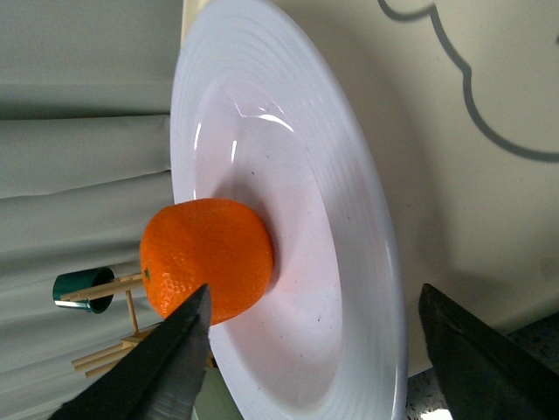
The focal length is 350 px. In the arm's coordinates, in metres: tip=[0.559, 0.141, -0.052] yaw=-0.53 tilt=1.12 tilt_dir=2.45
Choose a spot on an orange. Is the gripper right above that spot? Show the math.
Orange: at (212, 241)
Going straight down, the gripper lands at: (339, 283)
Offset right in the picture ~ -0.083 m
Offset up in the picture ~ -0.019 m (measured parallel to the ground, though from here the point appears above the landing spot)
Picture right, in the arm's axes = (cos(yaw), sin(yaw)) = (cos(-0.53), sin(-0.53)) = (0.863, -0.506)
Picture up, in the arm's axes = (-sin(yaw), cos(yaw)) = (0.506, 0.863)
Move = offset right * picture right + offset up * picture up = -0.083 * (0.863, -0.506) + (-0.019) * (0.506, 0.863) = (-0.081, 0.026) m
New position = tip + move = (0.559, 0.141) + (-0.081, 0.026) = (0.478, 0.167) m
Length of the move = sqrt((-0.081)**2 + 0.026**2) = 0.085 m
Lined up (within 0.02 m)? 0.085 >= 0.02, so no
